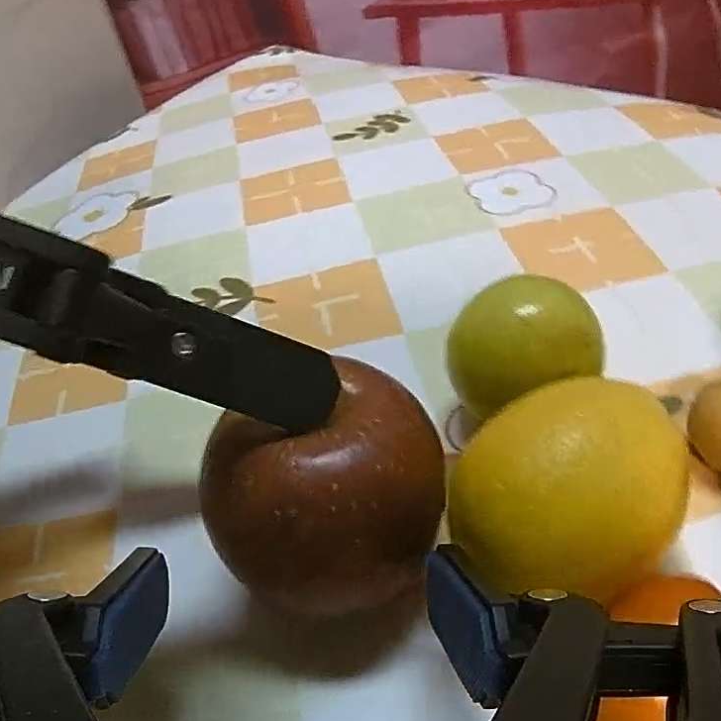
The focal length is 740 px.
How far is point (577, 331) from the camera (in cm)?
19.4
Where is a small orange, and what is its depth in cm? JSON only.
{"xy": [629, 720], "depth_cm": 11.8}
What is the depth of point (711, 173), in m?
0.302
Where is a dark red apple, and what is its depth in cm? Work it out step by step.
Position in the image: (327, 519)
Edges: (219, 552), (439, 440)
Apparent size = sqrt((439 - 219)^2 + (552 - 440)^2) = 247 px
True size ≈ 5.5 cm
Distance from the camera = focal length * true size / apparent size = 740 * 5.5 / 247 = 16.5 cm
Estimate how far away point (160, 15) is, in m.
0.731
